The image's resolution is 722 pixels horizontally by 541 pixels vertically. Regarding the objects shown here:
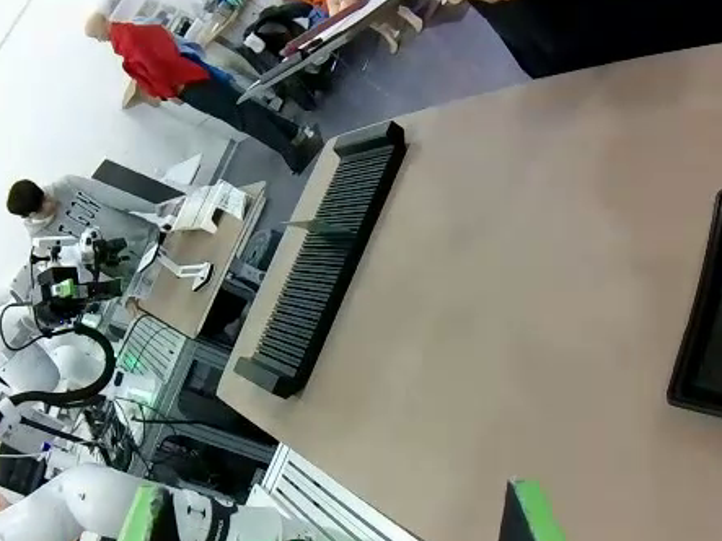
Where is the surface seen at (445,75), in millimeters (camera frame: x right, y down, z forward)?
(441, -1003, 2895)

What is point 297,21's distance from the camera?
361.9cm

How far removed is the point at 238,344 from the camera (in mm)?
1124

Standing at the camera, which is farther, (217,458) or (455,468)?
(217,458)

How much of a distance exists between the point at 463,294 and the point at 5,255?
16.128 ft

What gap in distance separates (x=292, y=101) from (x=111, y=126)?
5.680 feet

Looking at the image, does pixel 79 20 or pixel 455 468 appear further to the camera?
pixel 79 20

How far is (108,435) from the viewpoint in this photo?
215.1cm

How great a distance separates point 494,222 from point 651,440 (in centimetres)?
35.2

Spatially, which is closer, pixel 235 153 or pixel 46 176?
pixel 46 176

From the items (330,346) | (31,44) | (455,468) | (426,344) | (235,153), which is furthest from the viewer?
(235,153)

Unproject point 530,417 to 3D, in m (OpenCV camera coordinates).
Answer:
(0.164, 0.138, 0.536)

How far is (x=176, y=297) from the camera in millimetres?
2249

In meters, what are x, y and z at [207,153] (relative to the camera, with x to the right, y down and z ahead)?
(-1.422, -1.115, 5.331)

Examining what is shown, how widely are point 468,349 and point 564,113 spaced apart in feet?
1.04

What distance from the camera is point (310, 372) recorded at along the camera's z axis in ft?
2.91

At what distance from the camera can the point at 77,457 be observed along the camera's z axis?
7.636ft

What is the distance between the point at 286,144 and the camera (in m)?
4.12

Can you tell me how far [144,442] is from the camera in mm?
1894

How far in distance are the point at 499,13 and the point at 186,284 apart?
5.742ft

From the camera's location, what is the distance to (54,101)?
4505mm

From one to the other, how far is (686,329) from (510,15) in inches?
19.37

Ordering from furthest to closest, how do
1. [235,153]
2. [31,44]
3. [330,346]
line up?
1. [235,153]
2. [31,44]
3. [330,346]
